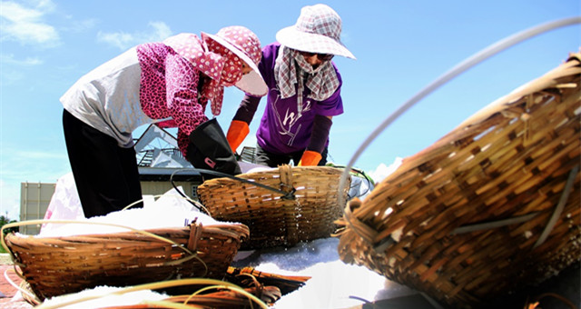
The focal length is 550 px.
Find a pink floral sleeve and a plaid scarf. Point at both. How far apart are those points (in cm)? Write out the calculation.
Pink floral sleeve: pixel (170, 90), depth: about 207.4 cm
Plaid scarf: pixel (309, 75), depth: about 255.1 cm
Offset in the image plane: about 55.6 cm
Depth offset = 255.1 - 207.4 = 47.7 cm
Distance = sqrt(offset in the image plane^2 + depth offset^2) = sqrt(55.6^2 + 47.7^2) = 73.3 cm
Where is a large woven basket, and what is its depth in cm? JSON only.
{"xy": [124, 256], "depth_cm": 139.6}
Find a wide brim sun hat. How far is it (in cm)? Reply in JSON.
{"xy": [315, 32], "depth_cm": 243.5}
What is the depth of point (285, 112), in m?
2.704
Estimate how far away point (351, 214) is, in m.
1.121
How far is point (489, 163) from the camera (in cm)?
106.1
